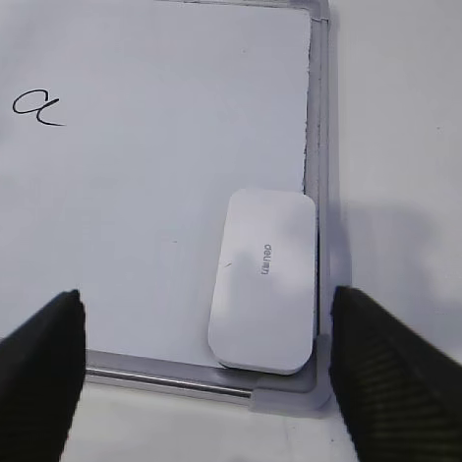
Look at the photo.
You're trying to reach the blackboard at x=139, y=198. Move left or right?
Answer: Left.
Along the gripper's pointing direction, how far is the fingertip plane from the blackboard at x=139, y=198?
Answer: 26.1 cm.
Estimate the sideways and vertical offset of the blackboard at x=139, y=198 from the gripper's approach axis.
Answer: 4.9 cm left and 7.3 cm down.
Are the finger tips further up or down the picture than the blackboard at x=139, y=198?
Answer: Down.
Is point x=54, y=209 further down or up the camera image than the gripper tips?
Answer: Up.
